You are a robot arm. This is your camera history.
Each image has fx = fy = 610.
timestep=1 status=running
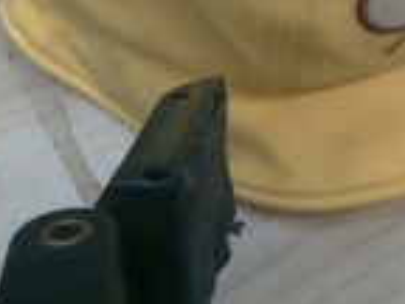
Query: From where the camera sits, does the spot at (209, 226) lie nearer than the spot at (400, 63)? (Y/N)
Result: Y
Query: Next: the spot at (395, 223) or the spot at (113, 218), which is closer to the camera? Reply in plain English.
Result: The spot at (113, 218) sits closer.
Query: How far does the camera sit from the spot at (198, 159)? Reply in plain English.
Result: Somewhere near 85 millimeters.
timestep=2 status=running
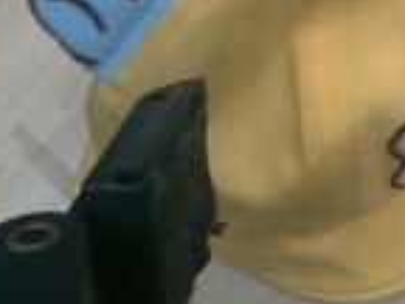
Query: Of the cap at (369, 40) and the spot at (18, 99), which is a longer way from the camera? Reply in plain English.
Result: The spot at (18, 99) is further.
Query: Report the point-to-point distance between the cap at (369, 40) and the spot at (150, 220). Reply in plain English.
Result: ~93 millimeters
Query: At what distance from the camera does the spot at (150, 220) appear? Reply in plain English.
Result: 78 millimeters.
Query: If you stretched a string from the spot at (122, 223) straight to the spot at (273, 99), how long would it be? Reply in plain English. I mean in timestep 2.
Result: It's about 88 millimeters.
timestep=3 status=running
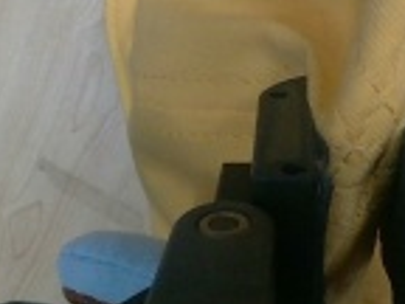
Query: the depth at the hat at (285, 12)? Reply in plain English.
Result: 123 millimeters.
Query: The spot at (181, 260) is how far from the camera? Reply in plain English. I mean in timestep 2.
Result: 89 millimeters, roughly.
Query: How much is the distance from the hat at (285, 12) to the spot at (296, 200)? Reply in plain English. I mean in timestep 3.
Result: I'd say 55 millimeters.
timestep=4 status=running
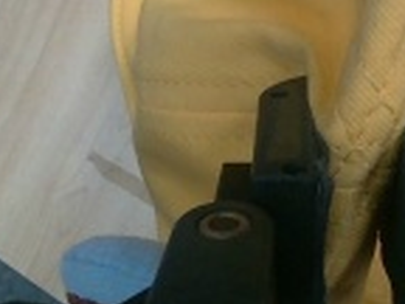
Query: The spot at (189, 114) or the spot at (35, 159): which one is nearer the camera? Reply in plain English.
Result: The spot at (189, 114) is the nearer one.
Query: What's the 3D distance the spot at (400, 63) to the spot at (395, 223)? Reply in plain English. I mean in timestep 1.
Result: Around 51 millimeters, point to point.
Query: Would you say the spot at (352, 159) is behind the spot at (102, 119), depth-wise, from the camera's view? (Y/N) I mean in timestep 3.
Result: N
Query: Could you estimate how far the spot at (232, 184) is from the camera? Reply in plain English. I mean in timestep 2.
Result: It's about 169 millimeters away.
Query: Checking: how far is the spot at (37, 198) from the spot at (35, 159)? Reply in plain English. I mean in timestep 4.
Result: Straight line: 23 millimeters.
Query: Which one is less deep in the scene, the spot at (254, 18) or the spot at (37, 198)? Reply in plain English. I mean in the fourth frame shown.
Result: That would be the spot at (254, 18).
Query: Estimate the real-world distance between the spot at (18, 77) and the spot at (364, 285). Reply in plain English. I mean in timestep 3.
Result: It's about 215 millimeters.
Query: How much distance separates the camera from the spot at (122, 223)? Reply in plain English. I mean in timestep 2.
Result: Close to 79 millimeters.
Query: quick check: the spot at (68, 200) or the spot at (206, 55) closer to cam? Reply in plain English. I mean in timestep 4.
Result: The spot at (206, 55) is closer to the camera.
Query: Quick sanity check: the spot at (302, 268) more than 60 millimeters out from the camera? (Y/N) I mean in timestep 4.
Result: Y
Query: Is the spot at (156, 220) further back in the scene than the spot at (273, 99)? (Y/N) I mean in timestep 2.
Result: N
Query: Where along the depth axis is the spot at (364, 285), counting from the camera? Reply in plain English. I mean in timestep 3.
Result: 105 millimeters.
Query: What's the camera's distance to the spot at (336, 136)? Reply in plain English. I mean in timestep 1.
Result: It's about 177 millimeters away.
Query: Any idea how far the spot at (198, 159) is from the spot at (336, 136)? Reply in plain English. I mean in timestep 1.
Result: Close to 101 millimeters.
